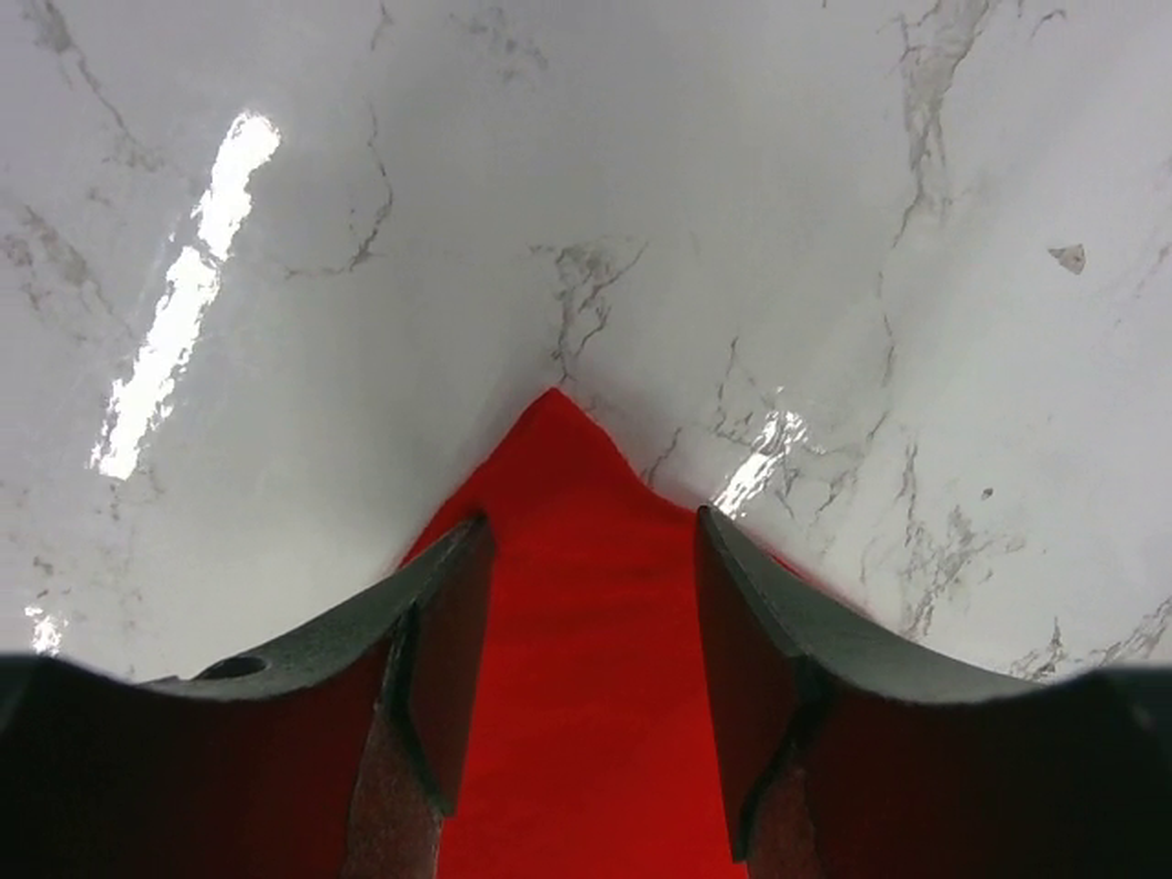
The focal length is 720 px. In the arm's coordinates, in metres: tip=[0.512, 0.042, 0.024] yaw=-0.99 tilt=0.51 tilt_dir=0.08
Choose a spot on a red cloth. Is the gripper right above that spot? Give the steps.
Red cloth: at (592, 782)
Where the gripper would land: (581, 519)
Gap right in the picture ~ 0.004 m
Gap up in the picture ~ -0.089 m
Picture right, in the arm's axes = (cos(yaw), sin(yaw)) = (cos(-0.99), sin(-0.99)) = (0.549, -0.836)
Picture up, in the arm's axes = (-sin(yaw), cos(yaw)) = (0.836, 0.549)
Move = gap right * picture right + gap up * picture up = 0.004 * (0.549, -0.836) + (-0.089) * (0.836, 0.549) = (-0.072, -0.052) m
Goal = tip + move = (0.512, 0.042) + (-0.072, -0.052) = (0.440, -0.010) m
Length of the move = sqrt((-0.072)**2 + (-0.052)**2) = 0.089 m
Lined up (within 0.02 m)? 0.089 >= 0.02, so no
